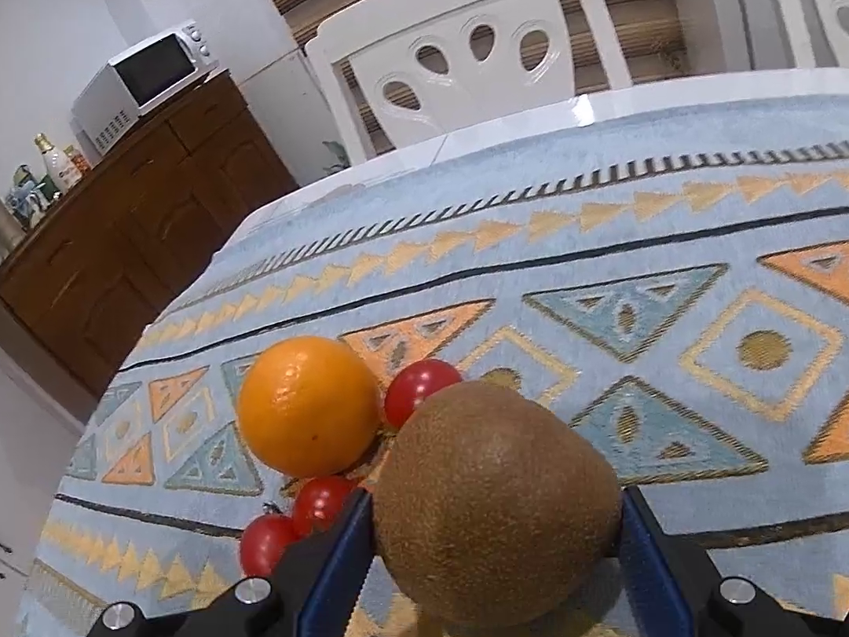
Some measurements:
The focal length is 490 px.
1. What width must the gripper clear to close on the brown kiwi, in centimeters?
5.6 centimetres
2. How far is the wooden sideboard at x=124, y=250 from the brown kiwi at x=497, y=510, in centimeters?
136.3 centimetres
